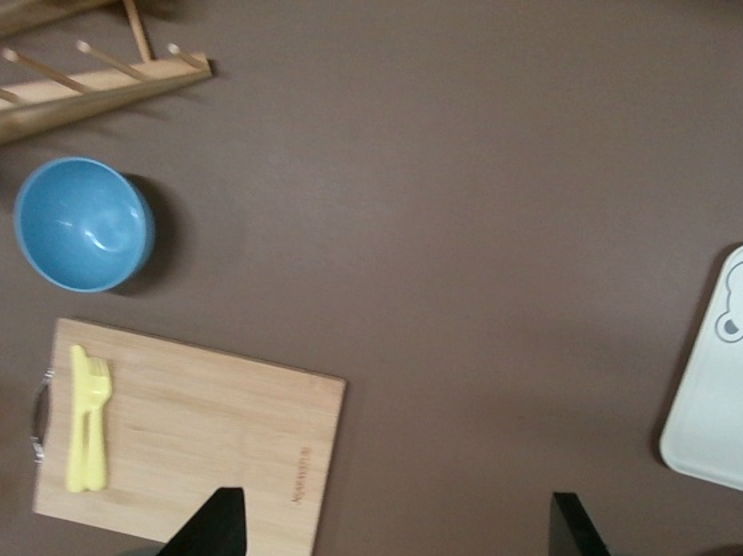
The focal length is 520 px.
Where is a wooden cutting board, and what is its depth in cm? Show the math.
Location: (200, 420)
Edge pixels: (50, 415), (326, 477)
Apparent size = √((326 − 50)² + (477 − 415)²) = 283 px
Actual size ≈ 32.8 cm
Depth = focal length × actual size / apparent size = 520 × 32.8 / 283 = 60.3 cm
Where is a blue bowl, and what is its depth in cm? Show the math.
Location: (84, 223)
Edge pixels: (37, 270), (126, 180)
Apparent size = √((126 − 37)² + (270 − 180)²) = 127 px
Actual size ≈ 13.1 cm
Depth = focal length × actual size / apparent size = 520 × 13.1 / 127 = 53.6 cm
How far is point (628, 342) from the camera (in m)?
0.573
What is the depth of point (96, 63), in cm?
55.7
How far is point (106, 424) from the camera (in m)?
0.589
